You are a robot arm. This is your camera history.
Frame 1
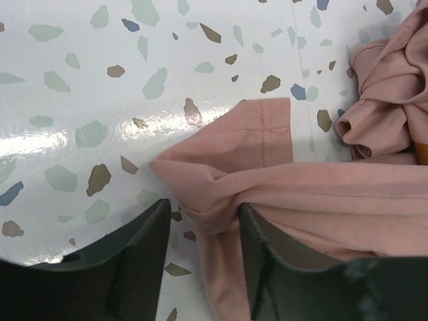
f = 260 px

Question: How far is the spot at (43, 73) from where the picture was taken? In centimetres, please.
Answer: 15.0 cm.

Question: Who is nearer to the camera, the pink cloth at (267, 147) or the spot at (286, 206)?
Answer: The spot at (286, 206).

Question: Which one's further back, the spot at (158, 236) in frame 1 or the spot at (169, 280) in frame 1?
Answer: The spot at (169, 280) in frame 1.

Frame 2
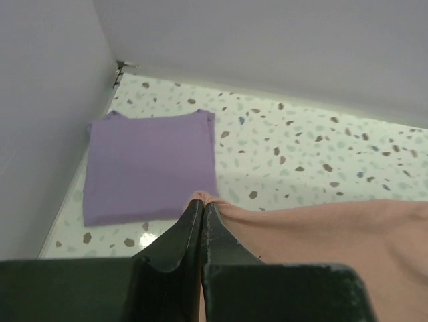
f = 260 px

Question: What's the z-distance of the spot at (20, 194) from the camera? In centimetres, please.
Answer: 40.3 cm.

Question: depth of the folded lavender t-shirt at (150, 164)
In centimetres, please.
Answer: 49.5 cm.

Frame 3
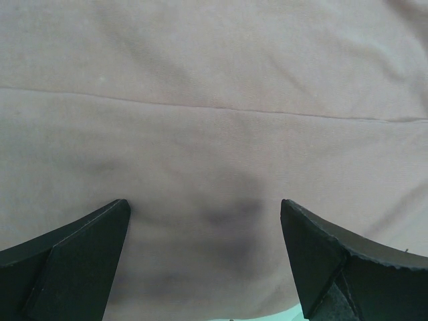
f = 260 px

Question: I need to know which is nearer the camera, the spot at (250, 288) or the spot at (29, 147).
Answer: The spot at (29, 147).

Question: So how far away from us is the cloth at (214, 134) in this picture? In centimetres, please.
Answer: 16.5 cm.

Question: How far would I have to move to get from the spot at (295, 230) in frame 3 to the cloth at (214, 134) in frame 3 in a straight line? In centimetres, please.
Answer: 7.7 cm.

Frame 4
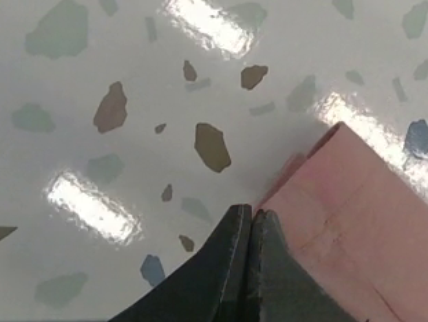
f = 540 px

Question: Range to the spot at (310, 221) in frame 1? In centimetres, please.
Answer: 15.5 cm.

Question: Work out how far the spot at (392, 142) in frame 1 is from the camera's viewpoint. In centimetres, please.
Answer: 19.8 cm.

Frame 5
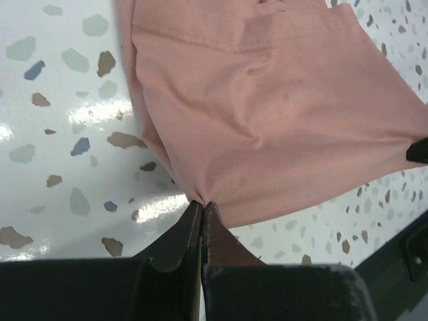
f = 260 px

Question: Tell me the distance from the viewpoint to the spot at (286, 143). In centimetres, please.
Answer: 22.0 cm.

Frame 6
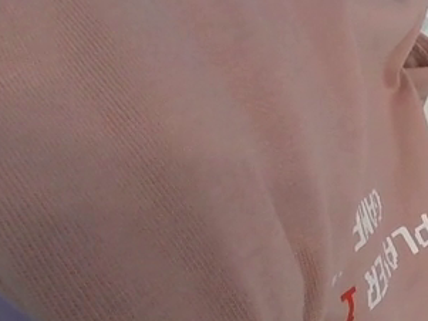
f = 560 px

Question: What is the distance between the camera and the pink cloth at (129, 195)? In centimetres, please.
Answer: 8.6 cm.

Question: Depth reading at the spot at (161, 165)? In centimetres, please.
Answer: 8.9 cm.

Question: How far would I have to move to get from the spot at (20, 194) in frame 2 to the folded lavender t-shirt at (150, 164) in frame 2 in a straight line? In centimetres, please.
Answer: 20.9 cm.

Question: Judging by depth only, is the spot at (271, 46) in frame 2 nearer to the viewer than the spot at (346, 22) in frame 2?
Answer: Nope.

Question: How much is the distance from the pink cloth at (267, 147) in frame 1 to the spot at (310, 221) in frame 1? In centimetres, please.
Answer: 6.4 cm.

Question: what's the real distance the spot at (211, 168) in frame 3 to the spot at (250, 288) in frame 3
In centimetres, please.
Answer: 8.3 cm.

